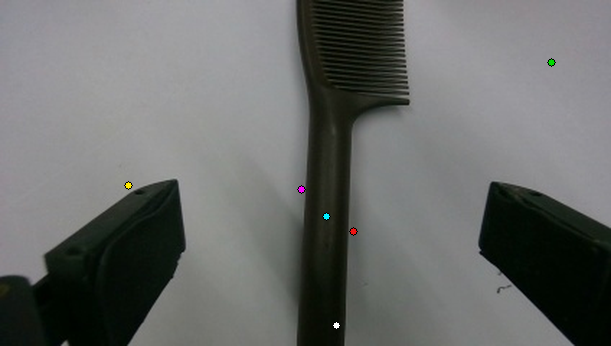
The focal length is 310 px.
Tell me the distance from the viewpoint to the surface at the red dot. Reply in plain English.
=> The distance between the lens and the surface at the red dot is 14.0 centimetres.
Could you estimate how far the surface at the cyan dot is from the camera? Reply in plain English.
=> Relative to the camera, the surface at the cyan dot sits at a depth of 12.7 centimetres.
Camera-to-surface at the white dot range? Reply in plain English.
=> From the look of it, the surface at the white dot is 11.8 centimetres from the camera.
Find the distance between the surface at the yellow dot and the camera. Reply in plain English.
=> From where the picture was taken, the surface at the yellow dot is about 14.2 centimetres away.
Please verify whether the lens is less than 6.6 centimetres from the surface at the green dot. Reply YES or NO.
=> NO
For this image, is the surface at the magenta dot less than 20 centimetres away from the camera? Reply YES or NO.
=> YES
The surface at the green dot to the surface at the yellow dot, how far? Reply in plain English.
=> The 3D distance between the surface at the green dot and the surface at the yellow dot comes to 20.6 centimetres.
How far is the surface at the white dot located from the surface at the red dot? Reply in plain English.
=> A straight line from the surface at the white dot to the surface at the red dot would be 3.9 centimetres long.
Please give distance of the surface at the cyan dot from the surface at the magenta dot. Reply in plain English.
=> The 3D distance between the surface at the cyan dot and the surface at the magenta dot comes to 2.1 centimetres.
